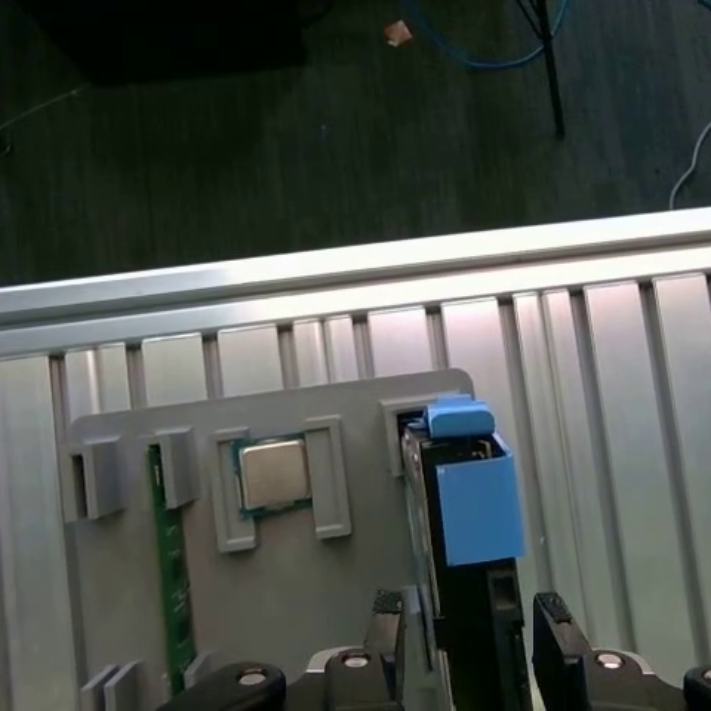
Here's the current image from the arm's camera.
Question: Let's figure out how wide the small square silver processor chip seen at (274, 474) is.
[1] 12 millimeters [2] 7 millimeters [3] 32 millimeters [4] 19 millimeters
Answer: [3] 32 millimeters

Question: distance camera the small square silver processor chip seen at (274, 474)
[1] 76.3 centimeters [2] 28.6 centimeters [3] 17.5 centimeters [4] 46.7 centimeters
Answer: [2] 28.6 centimeters

